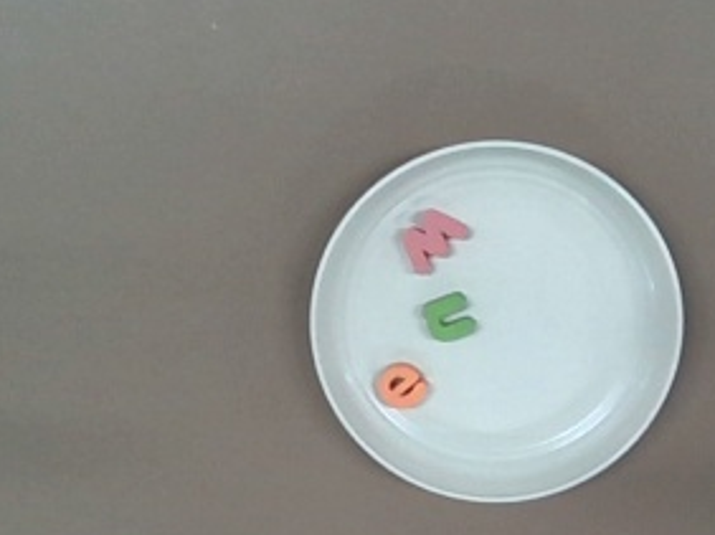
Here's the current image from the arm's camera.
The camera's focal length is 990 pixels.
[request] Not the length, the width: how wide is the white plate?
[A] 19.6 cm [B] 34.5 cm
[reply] [A]
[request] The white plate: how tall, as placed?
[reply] 1.9 cm.
